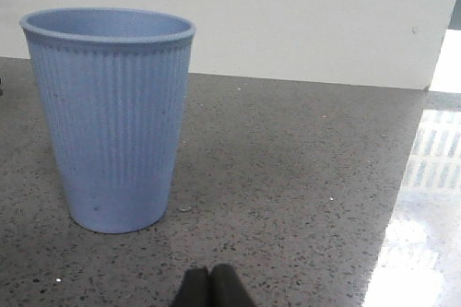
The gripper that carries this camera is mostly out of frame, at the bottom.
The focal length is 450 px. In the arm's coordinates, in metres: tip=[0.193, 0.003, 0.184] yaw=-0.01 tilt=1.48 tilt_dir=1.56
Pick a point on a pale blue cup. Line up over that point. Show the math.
Pale blue cup: pixel (112, 118)
Going straight down, the gripper lands: below the image
Offset right in the image ≈ -0.046 m
Offset up in the image ≈ 0.108 m
Image right, in the arm's axes = (cos(yaw), sin(yaw)) = (cos(-0.01), sin(-0.01)) = (1.000, -0.010)
Image up, in the arm's axes = (-sin(yaw), cos(yaw)) = (0.010, 1.000)
Move = offset right × image right + offset up × image up = -0.046 × (1.000, -0.010) + 0.108 × (0.010, 1.000) = (-0.045, 0.108) m
Target = tip + move = (0.193, 0.003) + (-0.045, 0.108) = (0.148, 0.111) m
Distance to move = √((-0.045)² + 0.108²) = 0.117 m
Lined up before moving (within 0.02 m)? 0.117 ≥ 0.02, so no
